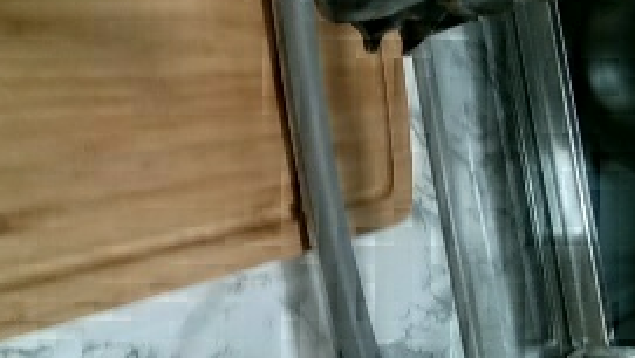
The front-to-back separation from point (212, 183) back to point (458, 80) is 0.162 metres.
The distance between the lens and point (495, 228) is 0.455 metres.
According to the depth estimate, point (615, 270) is 0.462 metres from the camera.
